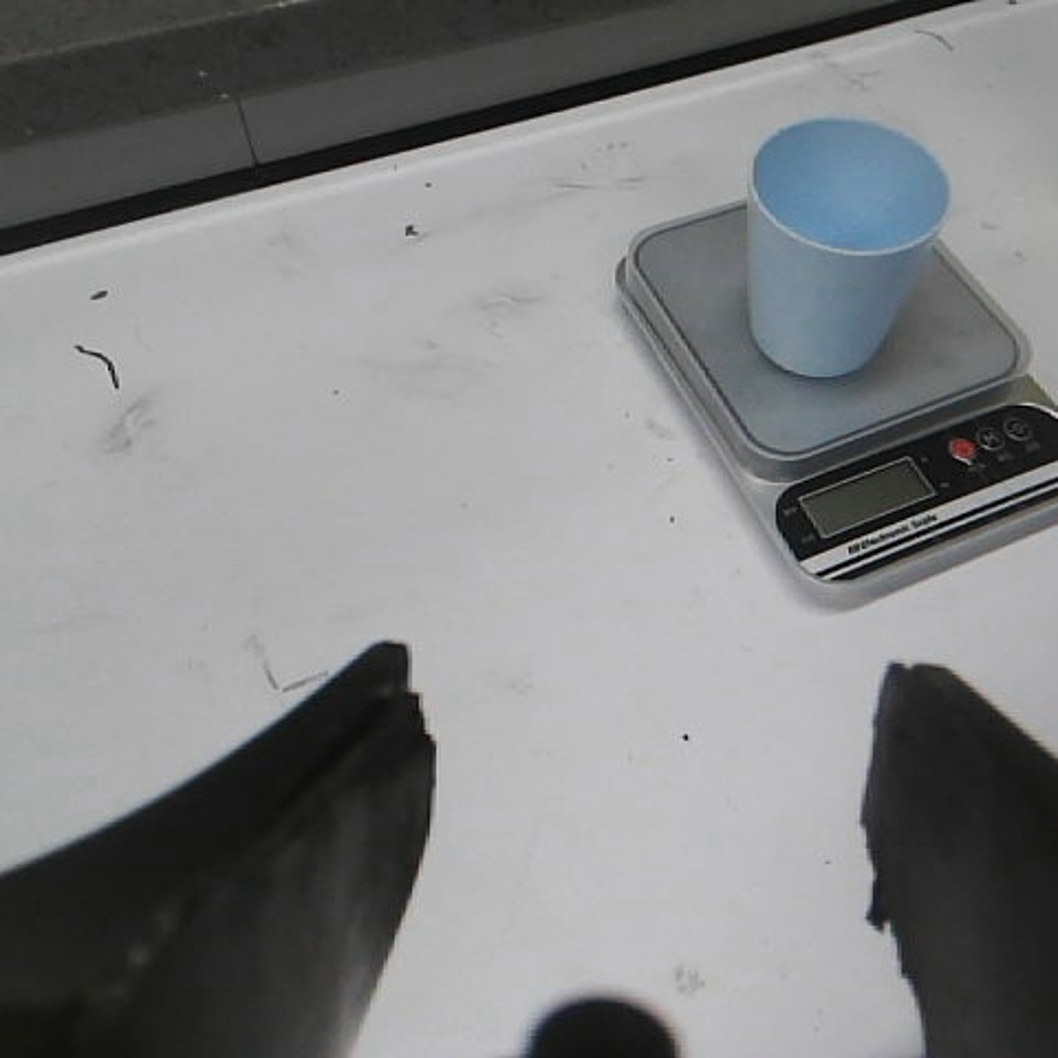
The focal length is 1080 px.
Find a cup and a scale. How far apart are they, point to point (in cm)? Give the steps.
Cup: at (849, 197), depth: about 44.4 cm
Scale: at (887, 472), depth: about 44.7 cm
Offset in the image plane: about 11.4 cm
Depth offset = 44.7 - 44.4 = 0.3 cm
Distance = sqrt(offset in the image plane^2 + depth offset^2) = sqrt(11.4^2 + 0.3^2) = 11.4 cm
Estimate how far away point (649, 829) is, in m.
0.38
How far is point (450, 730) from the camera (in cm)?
39.5
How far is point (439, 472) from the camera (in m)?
0.46
